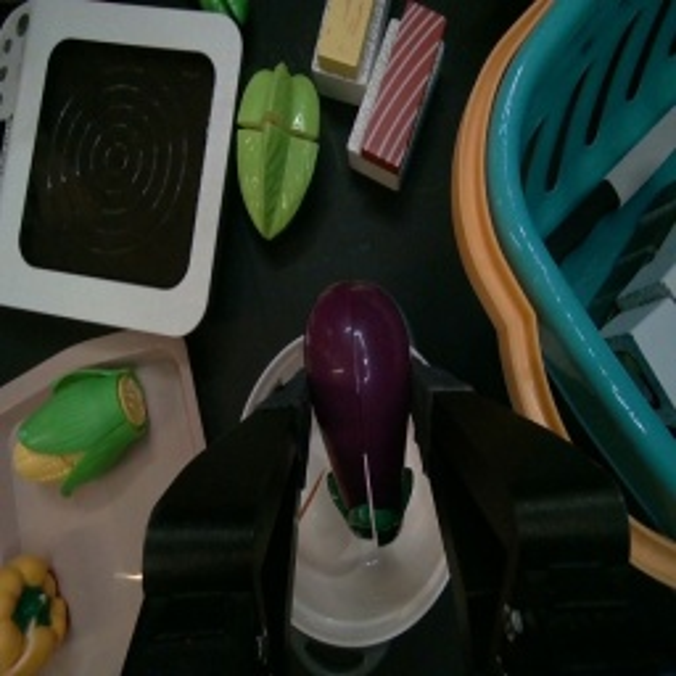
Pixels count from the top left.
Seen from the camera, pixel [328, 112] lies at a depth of 10.7 inches.
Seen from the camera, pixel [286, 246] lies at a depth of 10.5 inches.
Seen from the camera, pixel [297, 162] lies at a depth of 9.7 inches.
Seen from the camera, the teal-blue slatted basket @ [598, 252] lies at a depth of 9.5 inches.
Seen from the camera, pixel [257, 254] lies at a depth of 10.5 inches.
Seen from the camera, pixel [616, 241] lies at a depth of 9.5 inches.
